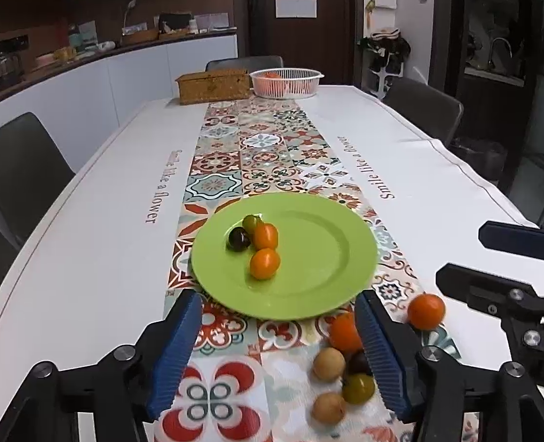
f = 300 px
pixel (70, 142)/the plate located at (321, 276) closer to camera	The plate located at (321, 276)
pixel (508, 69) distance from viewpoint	78.7 in
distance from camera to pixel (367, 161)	22.7 in
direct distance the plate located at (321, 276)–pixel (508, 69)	126.8 in
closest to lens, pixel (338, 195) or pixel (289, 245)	Pixel (289, 245)
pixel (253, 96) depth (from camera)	40.5 in
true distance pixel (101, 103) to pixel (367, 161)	67.3 in
